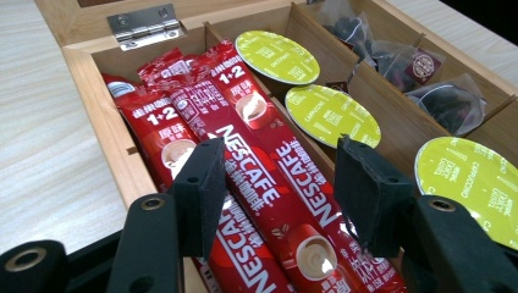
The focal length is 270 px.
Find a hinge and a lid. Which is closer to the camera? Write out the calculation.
Hinge: at (143, 27), depth ≈ 15.5 cm
Lid: at (464, 173), depth ≈ 11.3 cm
Depths: 11.3 < 15.5
Answer: lid
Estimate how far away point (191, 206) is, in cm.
6.9
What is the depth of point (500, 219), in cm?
10.4
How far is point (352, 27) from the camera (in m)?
0.189
